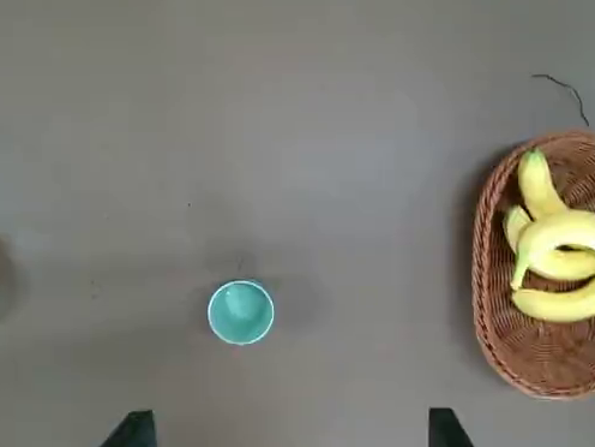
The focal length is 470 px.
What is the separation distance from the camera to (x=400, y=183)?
632mm

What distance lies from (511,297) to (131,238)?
1.686ft

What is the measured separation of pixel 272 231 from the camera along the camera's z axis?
2.063 feet

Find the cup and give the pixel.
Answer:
(239, 311)

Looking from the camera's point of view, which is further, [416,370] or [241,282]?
[416,370]

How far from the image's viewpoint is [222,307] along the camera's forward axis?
59.4 cm

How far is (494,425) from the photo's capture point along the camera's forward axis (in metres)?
0.645

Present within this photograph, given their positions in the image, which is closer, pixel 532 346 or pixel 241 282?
pixel 241 282

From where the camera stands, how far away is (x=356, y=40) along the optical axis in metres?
0.625

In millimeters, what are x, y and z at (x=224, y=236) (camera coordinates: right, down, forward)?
(-96, 17, 627)

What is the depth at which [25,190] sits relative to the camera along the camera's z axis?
61.6cm

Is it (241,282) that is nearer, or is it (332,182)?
(241,282)

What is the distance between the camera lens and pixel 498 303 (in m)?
0.622

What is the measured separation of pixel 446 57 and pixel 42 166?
551mm

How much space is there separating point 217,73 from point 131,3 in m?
0.138

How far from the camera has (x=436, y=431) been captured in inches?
4.85

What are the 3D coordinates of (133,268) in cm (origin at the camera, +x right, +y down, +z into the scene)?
(-21.6, 6.0, 62.4)

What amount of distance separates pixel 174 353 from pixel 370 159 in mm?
373
